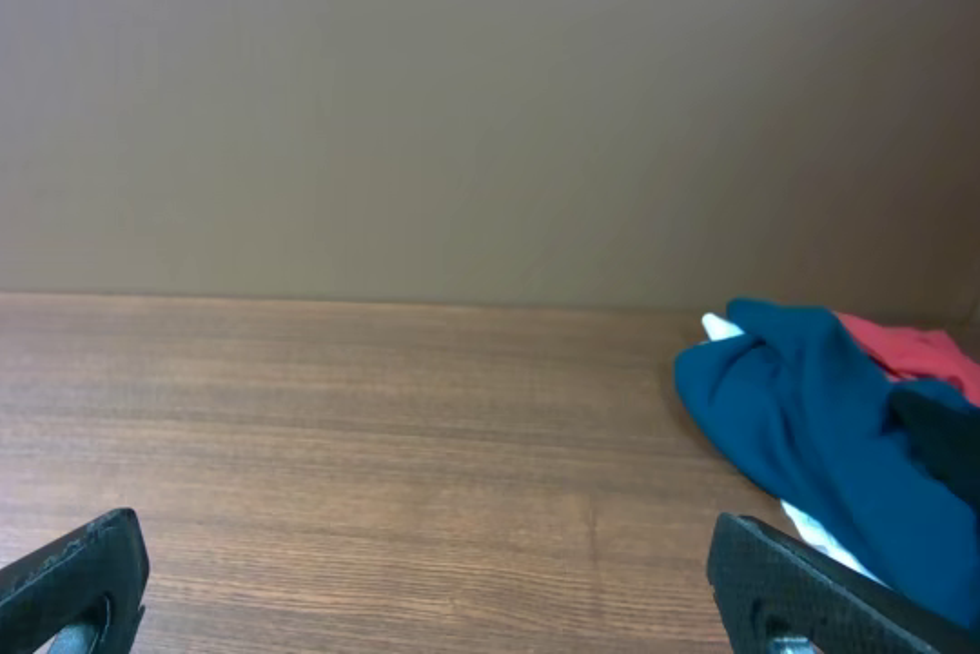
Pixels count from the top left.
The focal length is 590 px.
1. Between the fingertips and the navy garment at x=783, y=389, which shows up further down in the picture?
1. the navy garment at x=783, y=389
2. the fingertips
2
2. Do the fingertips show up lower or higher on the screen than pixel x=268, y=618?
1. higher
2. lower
1
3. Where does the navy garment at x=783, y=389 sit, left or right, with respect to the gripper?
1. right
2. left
1
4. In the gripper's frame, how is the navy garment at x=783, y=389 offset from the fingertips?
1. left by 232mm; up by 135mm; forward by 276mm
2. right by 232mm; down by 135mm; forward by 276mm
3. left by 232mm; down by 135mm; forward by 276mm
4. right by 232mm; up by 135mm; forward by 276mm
2
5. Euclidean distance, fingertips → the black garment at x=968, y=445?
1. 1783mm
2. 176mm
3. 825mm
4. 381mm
4
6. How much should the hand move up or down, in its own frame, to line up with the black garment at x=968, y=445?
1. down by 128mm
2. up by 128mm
1
